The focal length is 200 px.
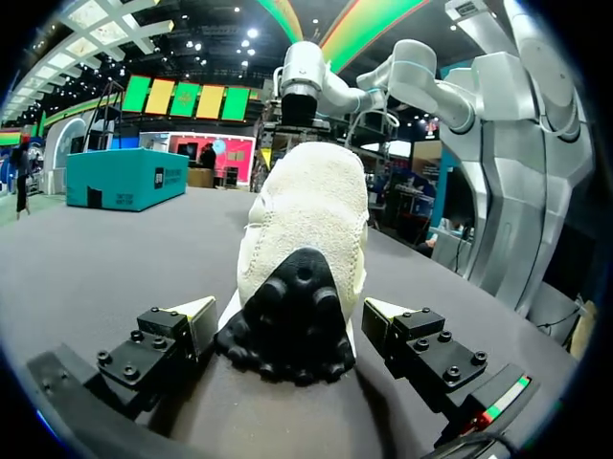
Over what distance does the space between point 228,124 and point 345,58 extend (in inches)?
136.99

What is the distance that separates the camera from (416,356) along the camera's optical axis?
5.0 centimetres

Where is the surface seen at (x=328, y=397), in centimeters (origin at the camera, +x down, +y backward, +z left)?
(9.2, -8.1, -1.5)

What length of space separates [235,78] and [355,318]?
6.044m

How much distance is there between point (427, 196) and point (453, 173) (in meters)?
3.405

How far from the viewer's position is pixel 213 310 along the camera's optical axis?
3.83 inches

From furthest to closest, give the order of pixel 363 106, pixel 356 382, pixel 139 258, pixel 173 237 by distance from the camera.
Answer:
pixel 363 106
pixel 173 237
pixel 139 258
pixel 356 382

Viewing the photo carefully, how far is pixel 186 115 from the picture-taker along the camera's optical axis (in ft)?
13.326

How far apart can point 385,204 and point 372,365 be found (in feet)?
10.191

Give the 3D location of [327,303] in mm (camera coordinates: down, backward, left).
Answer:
(27, -69, -10)

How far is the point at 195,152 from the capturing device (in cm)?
477.3

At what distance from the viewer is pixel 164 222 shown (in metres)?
0.320

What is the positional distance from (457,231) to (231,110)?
5550 millimetres

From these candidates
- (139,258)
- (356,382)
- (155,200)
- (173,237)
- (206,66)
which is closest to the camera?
(356,382)

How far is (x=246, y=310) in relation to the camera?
7.9cm

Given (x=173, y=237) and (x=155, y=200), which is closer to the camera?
(x=173, y=237)

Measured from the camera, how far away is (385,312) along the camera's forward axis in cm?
8.3

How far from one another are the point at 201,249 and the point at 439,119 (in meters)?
0.676

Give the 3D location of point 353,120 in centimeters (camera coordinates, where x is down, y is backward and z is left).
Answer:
(-141.4, -231.5, -70.7)

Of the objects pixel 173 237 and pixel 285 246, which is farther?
pixel 173 237

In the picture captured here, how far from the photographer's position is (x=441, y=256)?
3.218 ft

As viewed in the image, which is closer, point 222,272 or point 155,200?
point 222,272

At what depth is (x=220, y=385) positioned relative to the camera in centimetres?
7.8
